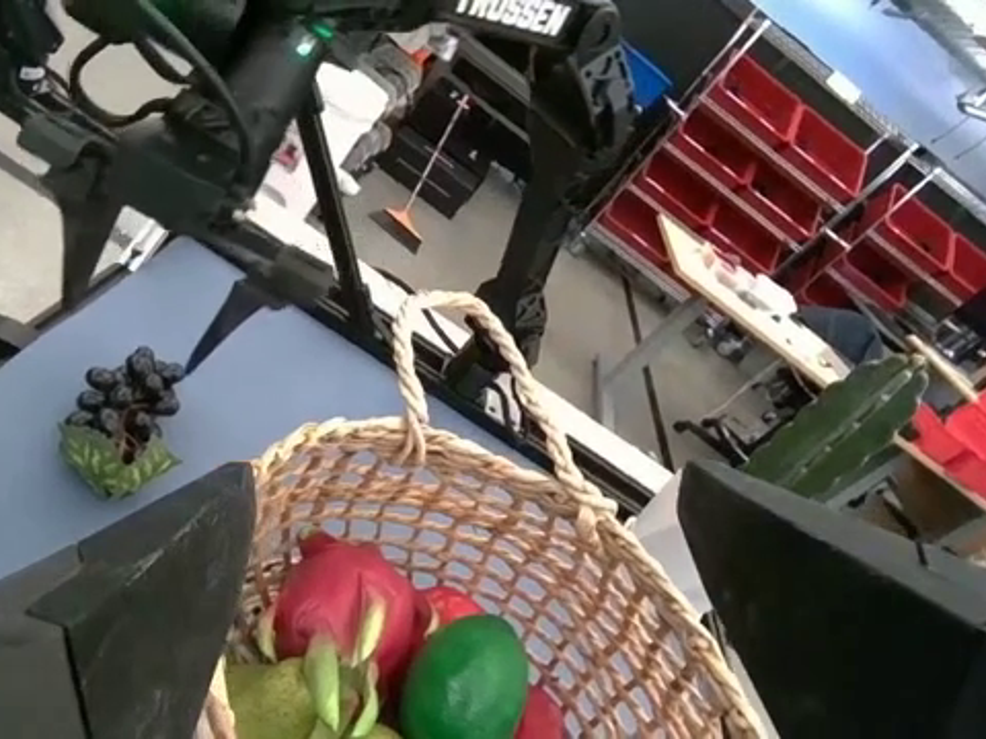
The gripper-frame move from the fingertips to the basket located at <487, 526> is 4.4 cm right, 18.6 cm down and 26.8 cm forward.
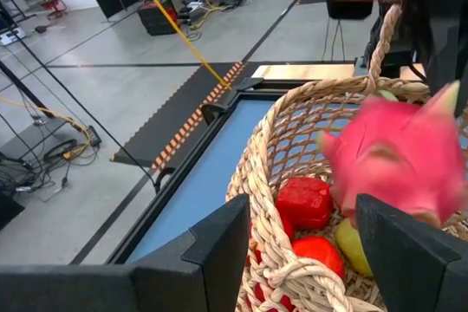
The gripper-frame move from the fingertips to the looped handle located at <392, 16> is 9.4 cm right, 9.0 cm up and 18.3 cm forward.
